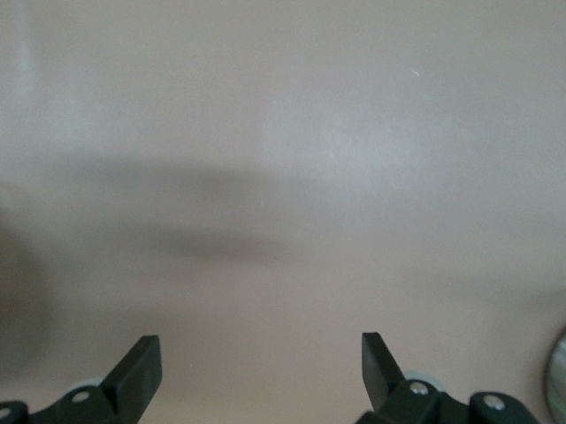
Input: Estimate depth: the surface at (72, 151).
Output: 41.3 cm.
Input: Where along the depth axis is the surface at (368, 264), counting from the camera?
Output: 43.1 cm.
Input: Find the depth of the surface at (80, 92).
Output: 40.3 cm.
